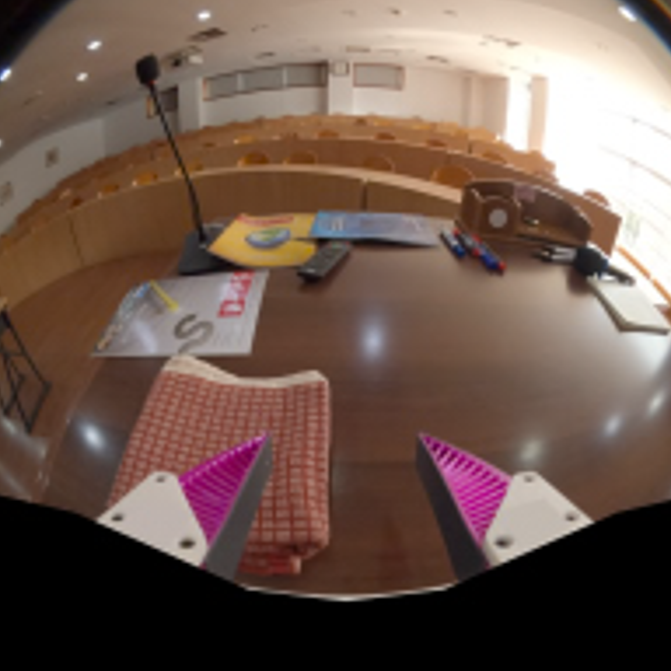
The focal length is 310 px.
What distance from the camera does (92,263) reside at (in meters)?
2.69

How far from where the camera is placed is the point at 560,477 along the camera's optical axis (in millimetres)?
225

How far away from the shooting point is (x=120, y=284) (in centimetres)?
233.9

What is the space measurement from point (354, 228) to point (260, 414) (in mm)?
515

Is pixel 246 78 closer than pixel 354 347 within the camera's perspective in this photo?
No

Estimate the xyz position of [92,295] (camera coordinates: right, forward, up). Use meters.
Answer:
(-2.371, 2.232, 0.358)

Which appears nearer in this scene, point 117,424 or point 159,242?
point 117,424

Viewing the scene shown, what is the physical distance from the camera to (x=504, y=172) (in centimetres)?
220.1

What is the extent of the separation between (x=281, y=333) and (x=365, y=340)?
112 mm

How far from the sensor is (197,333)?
15.81 inches

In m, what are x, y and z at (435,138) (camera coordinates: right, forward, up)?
(1.322, 3.327, 2.648)

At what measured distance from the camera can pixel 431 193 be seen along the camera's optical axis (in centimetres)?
157.5

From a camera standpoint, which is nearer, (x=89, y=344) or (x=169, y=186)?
(x=89, y=344)

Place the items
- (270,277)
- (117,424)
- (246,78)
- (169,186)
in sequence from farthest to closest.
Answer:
1. (246,78)
2. (169,186)
3. (270,277)
4. (117,424)

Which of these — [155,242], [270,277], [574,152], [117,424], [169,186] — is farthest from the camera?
[574,152]

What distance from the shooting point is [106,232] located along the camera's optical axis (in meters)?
2.53

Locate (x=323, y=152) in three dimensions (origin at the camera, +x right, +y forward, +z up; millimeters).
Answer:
(-153, 2979, 2041)

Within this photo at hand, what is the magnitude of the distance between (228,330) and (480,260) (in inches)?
19.66

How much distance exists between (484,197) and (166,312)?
0.77m

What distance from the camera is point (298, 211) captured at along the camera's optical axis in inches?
86.74

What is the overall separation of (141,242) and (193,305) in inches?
120.48

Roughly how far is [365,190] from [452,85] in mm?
6399

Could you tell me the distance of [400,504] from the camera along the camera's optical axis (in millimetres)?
232
